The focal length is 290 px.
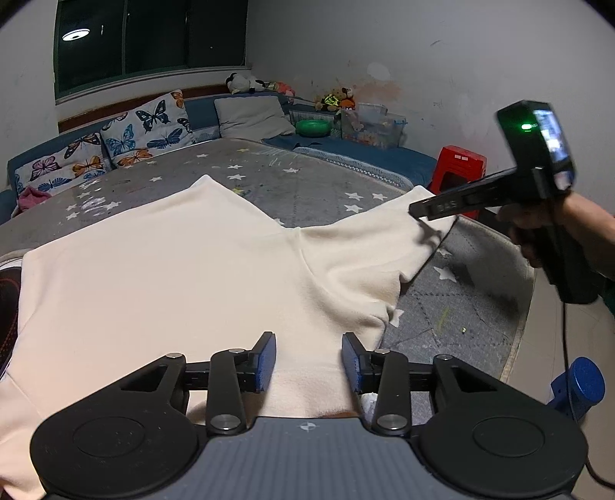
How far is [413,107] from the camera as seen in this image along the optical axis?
1.737 meters

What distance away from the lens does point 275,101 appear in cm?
207.9

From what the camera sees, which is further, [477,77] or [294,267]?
[477,77]

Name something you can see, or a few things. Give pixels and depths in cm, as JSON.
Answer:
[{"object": "cream garment", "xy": [173, 269], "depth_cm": 22.0}, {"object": "green bowl", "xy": [313, 127], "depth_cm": 195.0}, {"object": "grey star-patterned table cover", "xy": [300, 185], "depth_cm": 38.9}]

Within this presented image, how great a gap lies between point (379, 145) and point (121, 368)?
201.8cm

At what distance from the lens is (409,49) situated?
149.0cm

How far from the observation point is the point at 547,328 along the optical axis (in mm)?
1139

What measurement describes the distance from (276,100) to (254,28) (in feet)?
3.923

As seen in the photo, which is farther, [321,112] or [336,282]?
[321,112]

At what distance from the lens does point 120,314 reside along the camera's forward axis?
177 millimetres

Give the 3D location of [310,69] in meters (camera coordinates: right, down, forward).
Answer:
(0.013, -1.797, 2.102)

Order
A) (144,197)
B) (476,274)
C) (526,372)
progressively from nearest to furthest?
(476,274), (144,197), (526,372)

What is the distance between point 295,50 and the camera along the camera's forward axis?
207.5cm

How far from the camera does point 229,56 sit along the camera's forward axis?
2342mm

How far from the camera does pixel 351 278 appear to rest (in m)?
0.213

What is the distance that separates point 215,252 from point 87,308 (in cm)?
12.4

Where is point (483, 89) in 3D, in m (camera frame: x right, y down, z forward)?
(1.134, -1.181, 1.323)

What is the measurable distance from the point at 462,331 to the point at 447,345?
21 millimetres
